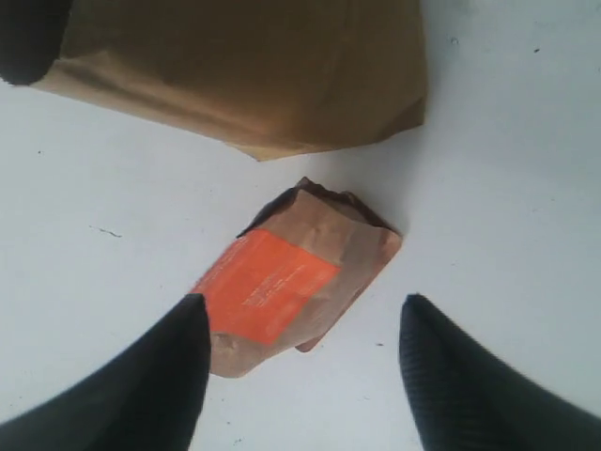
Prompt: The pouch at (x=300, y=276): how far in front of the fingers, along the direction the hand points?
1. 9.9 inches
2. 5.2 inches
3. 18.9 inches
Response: 2.

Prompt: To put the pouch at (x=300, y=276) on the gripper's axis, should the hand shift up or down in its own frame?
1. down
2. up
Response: 1.

